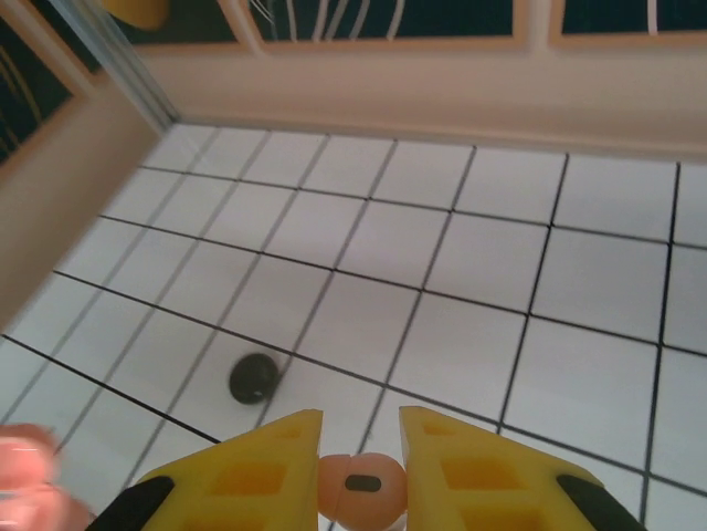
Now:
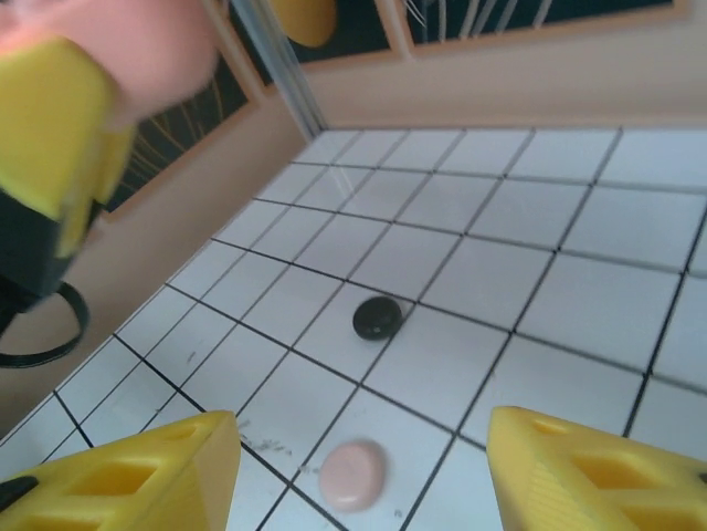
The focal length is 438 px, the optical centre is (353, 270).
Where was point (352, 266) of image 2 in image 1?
[223, 309]
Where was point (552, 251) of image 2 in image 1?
[418, 290]
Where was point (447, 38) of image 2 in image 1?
[299, 38]
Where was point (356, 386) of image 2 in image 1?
hidden
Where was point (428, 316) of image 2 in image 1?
[304, 371]
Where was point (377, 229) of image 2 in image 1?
[245, 262]
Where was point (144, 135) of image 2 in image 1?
out of view
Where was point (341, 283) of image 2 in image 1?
[213, 332]
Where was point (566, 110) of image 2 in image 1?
[424, 119]
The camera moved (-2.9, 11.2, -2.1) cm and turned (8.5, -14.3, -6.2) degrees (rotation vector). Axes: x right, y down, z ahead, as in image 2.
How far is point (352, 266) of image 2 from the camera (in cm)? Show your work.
In image 1: (223, 309)
Lens distortion: small
Without the rotation = (223, 309) rotated by (-8.5, 14.3, 6.2) degrees = (328, 365)
Shift in y = 365 - 266 = 99 px
Pixels from centre = 365 - 270 = 95 px
Depth = (focal length * move down - pixels from centre * move ahead) / shift = (438 * 11.2 - 95 * (-2.1)) / 99 = (4905.6 - (-199.5)) / 99 = 5105.1 / 99 = 51.6 cm
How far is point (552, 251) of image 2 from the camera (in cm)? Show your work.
In image 1: (418, 290)
Lens distortion: small
Without the rotation = (418, 290) rotated by (-8.5, 14.3, 6.2) degrees = (533, 374)
Shift in y = 374 - 251 = 123 px
Pixels from centre = 374 - 270 = 104 px
Depth = (focal length * move down - pixels from centre * move ahead) / shift = (438 * 11.2 - 104 * (-2.1)) / 123 = (4905.6 - (-218.4)) / 123 = 5124 / 123 = 41.7 cm
